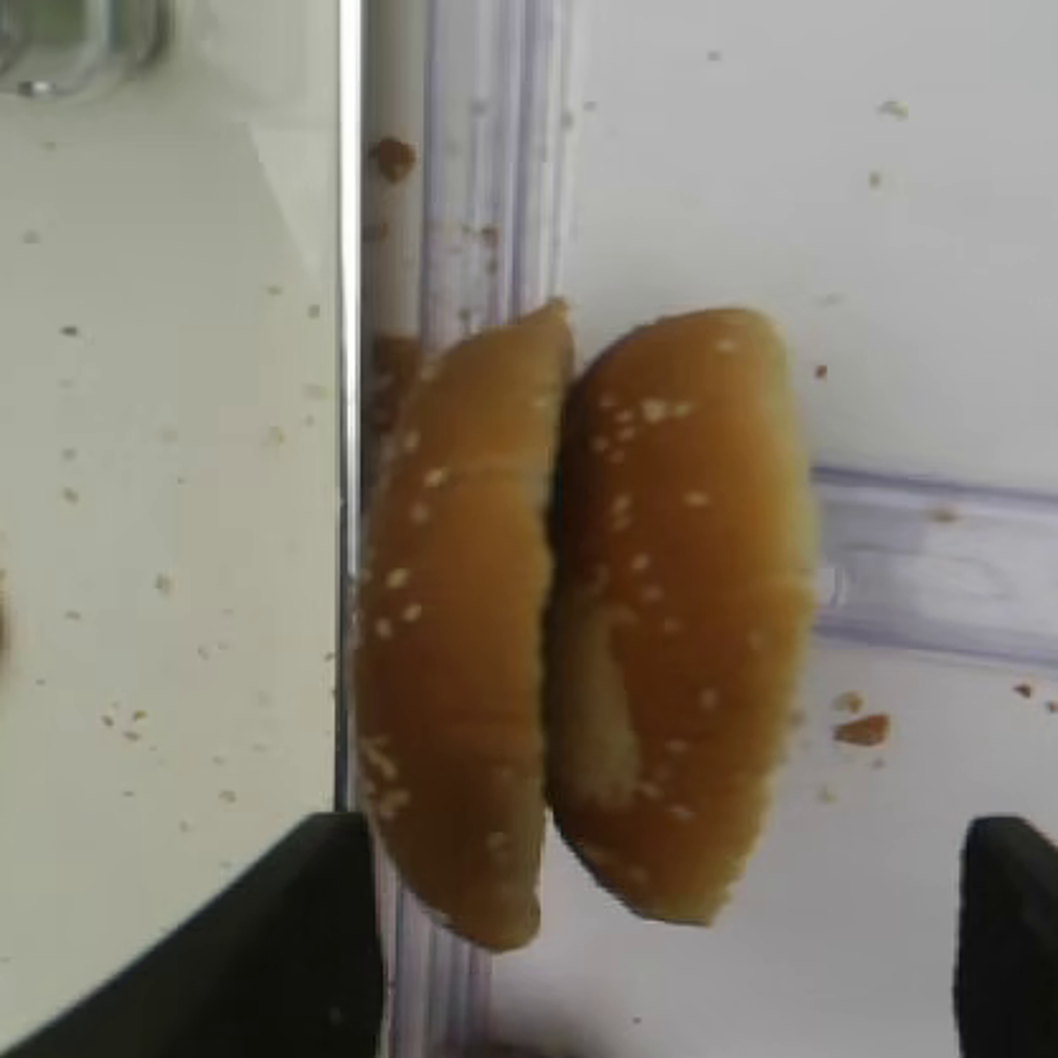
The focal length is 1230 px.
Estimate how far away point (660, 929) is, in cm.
25.8
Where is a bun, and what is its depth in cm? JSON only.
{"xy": [683, 521], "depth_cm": 15.0}
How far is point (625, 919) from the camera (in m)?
0.258
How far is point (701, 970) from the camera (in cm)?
25.9
